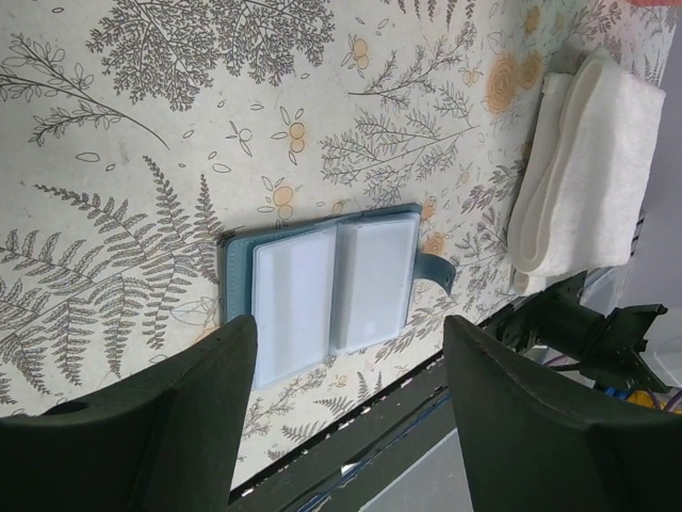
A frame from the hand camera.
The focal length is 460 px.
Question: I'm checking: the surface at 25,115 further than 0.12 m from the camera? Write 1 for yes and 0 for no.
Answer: 1

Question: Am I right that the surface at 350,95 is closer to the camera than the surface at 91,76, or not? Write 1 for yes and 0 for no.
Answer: 0

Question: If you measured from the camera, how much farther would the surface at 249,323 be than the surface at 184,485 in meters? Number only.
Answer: 0.053

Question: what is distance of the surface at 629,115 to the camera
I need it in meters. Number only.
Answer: 0.424

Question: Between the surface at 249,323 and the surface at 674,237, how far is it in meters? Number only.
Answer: 0.778

